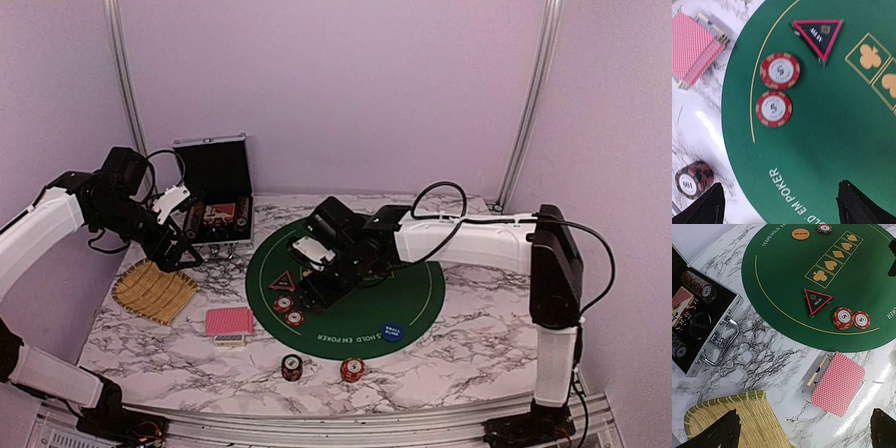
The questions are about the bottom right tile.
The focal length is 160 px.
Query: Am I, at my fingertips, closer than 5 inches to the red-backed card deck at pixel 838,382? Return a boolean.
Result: False
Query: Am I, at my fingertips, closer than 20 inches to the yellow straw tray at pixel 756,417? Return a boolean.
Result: True
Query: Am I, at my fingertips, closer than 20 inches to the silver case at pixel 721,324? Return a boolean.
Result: True
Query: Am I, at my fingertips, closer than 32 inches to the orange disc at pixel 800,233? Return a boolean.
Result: True
